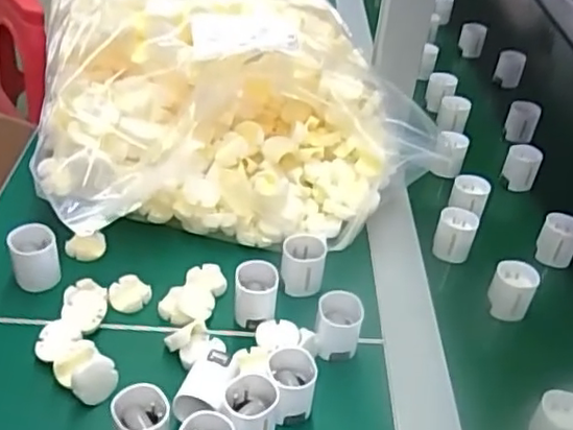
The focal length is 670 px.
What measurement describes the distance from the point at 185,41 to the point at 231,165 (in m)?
0.098

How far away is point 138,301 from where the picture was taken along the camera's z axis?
455 mm

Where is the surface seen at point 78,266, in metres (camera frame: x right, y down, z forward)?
(-0.146, 0.036, 0.475)

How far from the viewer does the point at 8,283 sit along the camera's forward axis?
0.458m

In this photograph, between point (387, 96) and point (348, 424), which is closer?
point (348, 424)

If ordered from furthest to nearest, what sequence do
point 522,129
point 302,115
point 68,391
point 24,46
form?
point 24,46
point 522,129
point 302,115
point 68,391

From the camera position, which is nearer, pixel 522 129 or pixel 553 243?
pixel 553 243

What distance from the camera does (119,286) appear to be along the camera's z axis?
458mm

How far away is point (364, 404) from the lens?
1.351 ft

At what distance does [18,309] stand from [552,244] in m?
0.410

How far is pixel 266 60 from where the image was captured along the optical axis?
1.629 feet

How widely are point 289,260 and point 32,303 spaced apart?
17.5cm

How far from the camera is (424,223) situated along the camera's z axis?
66.0cm

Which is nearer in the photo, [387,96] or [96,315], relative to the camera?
[96,315]

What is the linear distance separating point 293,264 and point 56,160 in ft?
0.592

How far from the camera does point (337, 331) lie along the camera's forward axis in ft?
1.368

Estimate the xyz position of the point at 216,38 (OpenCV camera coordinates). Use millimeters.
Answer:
(-52, -131, 494)

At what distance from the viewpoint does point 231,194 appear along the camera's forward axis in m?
0.498

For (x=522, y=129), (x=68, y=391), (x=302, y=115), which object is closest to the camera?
(x=68, y=391)

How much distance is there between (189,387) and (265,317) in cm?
8.2

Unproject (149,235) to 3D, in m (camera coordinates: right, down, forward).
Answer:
(-0.103, 0.015, 0.504)

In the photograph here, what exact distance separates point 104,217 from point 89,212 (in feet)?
0.035

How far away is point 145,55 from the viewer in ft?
1.657
